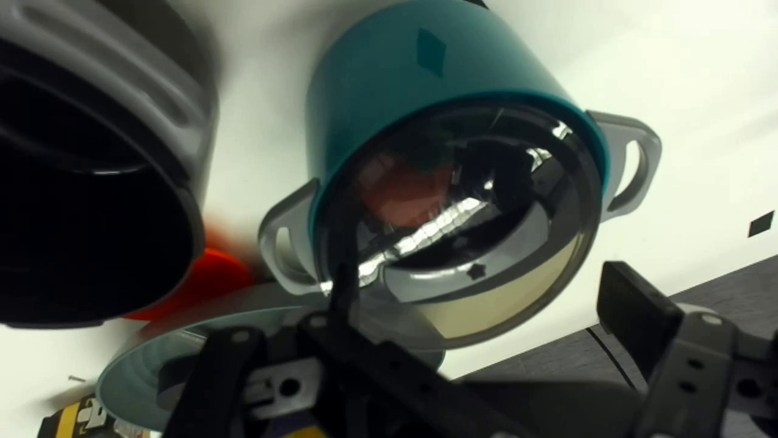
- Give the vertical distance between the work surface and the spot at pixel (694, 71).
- 0.000 m.
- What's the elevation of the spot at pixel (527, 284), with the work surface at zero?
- 0.102 m.
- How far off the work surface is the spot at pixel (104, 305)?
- 0.082 m.
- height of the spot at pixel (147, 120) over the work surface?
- 0.082 m.
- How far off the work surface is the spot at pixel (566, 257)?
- 0.100 m.
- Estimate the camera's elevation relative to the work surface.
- 0.187 m.
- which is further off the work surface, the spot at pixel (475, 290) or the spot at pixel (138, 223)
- The spot at pixel (475, 290).
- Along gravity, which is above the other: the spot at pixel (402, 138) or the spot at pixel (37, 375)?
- The spot at pixel (402, 138).
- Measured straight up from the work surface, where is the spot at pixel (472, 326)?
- 0.108 m.
